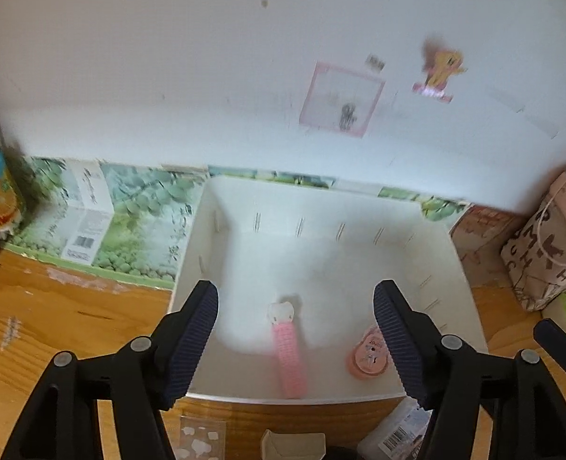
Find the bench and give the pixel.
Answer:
[10,349]

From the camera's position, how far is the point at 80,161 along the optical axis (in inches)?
11.90

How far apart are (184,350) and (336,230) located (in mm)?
326

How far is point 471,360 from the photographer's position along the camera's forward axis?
2.53 inches

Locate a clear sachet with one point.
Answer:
(201, 445)

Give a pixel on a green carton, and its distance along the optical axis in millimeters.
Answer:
(104, 231), 349 millimeters

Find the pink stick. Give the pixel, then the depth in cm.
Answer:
(289, 356), 27.4 cm

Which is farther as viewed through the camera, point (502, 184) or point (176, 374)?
point (502, 184)

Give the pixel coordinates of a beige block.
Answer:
(292, 450)

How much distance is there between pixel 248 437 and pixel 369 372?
0.460ft

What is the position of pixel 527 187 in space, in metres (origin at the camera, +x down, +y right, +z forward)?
(-0.059, 0.382, 0.331)

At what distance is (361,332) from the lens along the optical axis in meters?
0.32

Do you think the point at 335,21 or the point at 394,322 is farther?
the point at 335,21

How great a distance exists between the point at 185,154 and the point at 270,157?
9.5 centimetres

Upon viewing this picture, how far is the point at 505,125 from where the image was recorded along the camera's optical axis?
0.844 feet

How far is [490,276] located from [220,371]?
43.9 centimetres

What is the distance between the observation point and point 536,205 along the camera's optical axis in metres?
0.36

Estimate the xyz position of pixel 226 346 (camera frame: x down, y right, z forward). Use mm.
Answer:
(123, -60, 285)

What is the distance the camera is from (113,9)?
17.3 centimetres

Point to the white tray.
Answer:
(453, 254)

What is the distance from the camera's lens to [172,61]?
0.22 m

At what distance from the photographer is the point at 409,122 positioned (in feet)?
0.89

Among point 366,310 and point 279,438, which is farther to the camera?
point 366,310
